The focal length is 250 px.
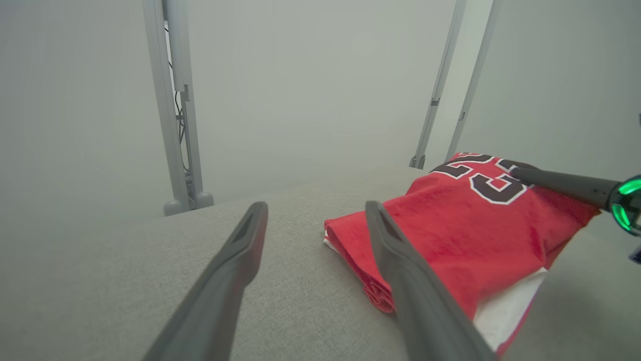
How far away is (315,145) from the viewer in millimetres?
766

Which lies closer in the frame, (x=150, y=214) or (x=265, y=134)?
(x=150, y=214)

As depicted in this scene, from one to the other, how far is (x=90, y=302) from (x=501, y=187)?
367mm

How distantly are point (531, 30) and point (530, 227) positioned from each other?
863 mm

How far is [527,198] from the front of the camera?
0.22 m

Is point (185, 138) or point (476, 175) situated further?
point (185, 138)

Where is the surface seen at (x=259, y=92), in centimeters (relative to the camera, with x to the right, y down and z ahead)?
(-15.1, -25.1, 60.3)

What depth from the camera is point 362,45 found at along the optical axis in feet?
2.35

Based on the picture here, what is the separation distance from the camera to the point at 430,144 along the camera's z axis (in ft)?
3.63

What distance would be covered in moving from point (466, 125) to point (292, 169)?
0.70 meters

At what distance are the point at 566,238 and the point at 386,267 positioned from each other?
0.764 ft

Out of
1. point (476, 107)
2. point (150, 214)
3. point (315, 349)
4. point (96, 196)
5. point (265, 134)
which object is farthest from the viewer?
point (476, 107)

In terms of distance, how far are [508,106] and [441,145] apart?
0.947ft

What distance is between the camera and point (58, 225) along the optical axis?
453 mm

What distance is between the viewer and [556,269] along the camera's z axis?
295 millimetres

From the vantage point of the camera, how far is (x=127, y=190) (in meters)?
0.51

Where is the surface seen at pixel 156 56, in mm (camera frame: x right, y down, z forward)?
(-314, -263, 455)

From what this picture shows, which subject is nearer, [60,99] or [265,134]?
[60,99]

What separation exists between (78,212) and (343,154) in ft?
2.31

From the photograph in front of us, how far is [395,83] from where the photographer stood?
0.86 meters

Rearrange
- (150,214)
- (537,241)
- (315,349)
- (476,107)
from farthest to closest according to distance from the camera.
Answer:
(476,107)
(150,214)
(537,241)
(315,349)

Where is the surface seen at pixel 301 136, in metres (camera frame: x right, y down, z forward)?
(-0.056, -0.169, 0.725)

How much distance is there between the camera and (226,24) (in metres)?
0.50
